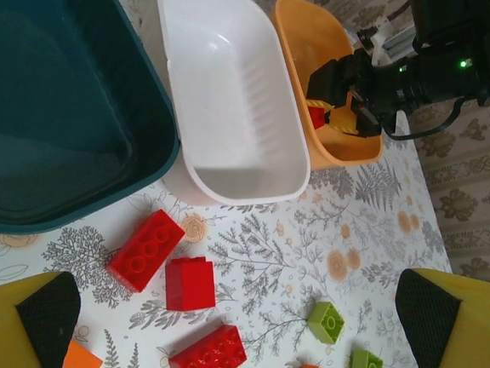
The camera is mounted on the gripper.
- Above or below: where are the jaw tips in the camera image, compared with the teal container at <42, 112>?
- below
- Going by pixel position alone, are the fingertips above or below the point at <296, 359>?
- above
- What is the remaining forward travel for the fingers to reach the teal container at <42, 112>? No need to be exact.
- about 20cm
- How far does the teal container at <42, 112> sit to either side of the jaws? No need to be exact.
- 16cm to the left
